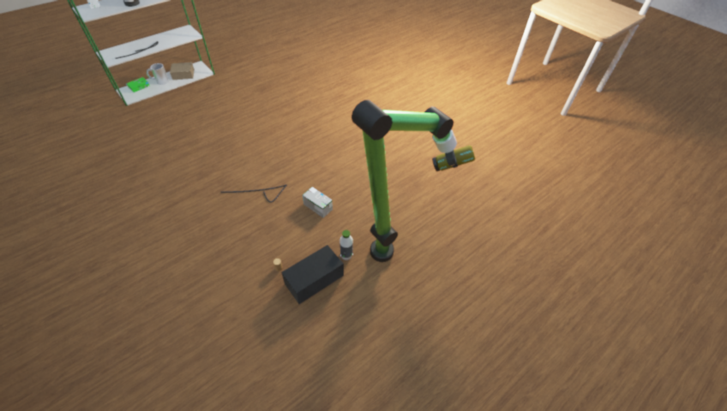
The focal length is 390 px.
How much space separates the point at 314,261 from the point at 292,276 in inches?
3.84

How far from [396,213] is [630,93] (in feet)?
5.751

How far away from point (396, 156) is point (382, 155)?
2.887ft

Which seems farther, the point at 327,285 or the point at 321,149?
the point at 321,149

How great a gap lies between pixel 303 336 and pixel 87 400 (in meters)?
0.687

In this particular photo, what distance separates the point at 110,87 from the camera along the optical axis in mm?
2273

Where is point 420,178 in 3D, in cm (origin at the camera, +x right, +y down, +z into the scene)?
(27.2, -12.9, 187.2)

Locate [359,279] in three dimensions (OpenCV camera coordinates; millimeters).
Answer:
(-15, 287, 1517)

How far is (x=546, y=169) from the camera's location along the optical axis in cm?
193.1

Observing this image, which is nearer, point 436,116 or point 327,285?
point 436,116

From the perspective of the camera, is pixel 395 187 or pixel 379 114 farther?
pixel 395 187

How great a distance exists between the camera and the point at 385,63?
2515mm

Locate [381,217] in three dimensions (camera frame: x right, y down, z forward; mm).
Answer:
(60, 40, 1348)

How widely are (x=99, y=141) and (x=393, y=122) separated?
1.699m

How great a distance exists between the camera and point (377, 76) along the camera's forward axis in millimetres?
2418

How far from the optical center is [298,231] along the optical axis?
1.655m

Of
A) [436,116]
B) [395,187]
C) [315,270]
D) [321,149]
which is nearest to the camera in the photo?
[436,116]

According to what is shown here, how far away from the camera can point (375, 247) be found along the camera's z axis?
157.4 centimetres

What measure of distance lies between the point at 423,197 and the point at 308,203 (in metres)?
0.522

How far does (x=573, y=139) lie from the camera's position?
6.845 ft

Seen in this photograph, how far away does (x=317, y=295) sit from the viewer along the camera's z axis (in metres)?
1.469

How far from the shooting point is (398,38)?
2.724 metres

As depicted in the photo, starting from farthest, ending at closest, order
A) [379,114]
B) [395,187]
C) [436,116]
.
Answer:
[395,187], [436,116], [379,114]
